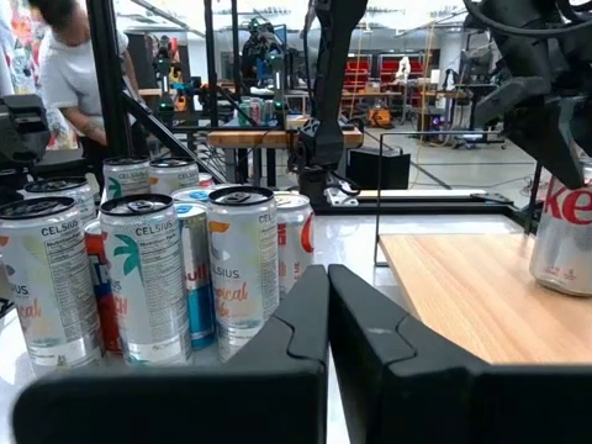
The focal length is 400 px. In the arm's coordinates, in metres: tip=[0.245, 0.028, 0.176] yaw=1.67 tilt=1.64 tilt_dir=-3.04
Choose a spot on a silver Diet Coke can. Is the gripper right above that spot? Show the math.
Silver Diet Coke can: at (583, 227)
Where the gripper would land: below the picture
Gap right in the picture ≈ 0.260 m
Gap up in the picture ≈ 0.245 m
Picture right, in the arm's axes = (cos(yaw), sin(yaw)) = (cos(1.67), sin(1.67)) = (-0.099, 0.995)
Picture up, in the arm's axes = (-sin(yaw), cos(yaw)) = (-0.995, -0.099)
Move = gap right × picture right + gap up × picture up = 0.260 × (-0.099, 0.995) + 0.245 × (-0.995, -0.099) = (-0.270, 0.234) m
Goal = tip + move = (0.245, 0.028) + (-0.270, 0.234) = (-0.025, 0.262) m
Length of the move = √((-0.270)² + 0.234²) = 0.357 m
Lined up (within 0.02 m)? 0.357 ≥ 0.02, so no
